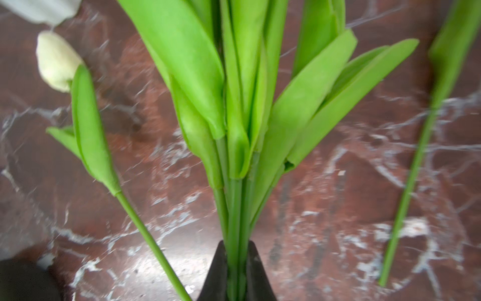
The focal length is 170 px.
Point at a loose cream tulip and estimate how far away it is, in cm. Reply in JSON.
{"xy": [55, 62], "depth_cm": 15.6}
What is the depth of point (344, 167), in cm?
16.9
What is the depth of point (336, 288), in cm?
17.1
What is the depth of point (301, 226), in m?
0.171
